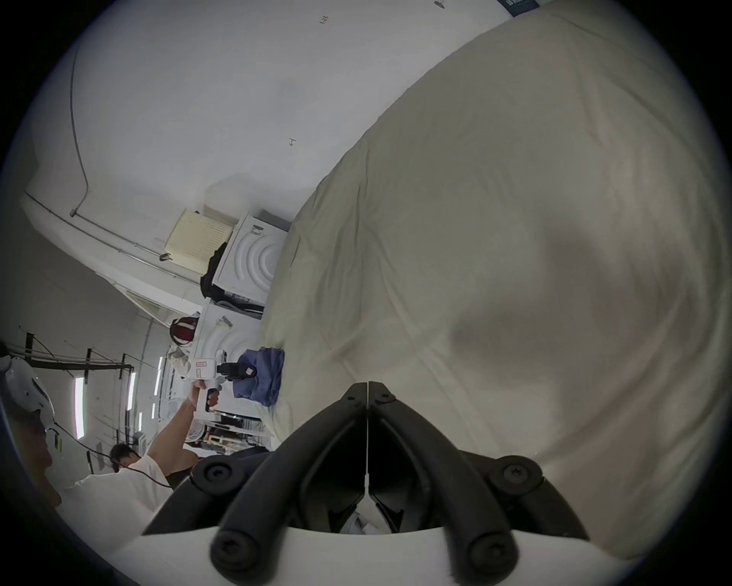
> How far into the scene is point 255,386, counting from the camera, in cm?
52.2 centimetres
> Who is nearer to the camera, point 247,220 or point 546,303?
point 546,303
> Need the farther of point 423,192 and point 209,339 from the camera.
point 209,339
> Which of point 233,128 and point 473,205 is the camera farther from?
point 233,128
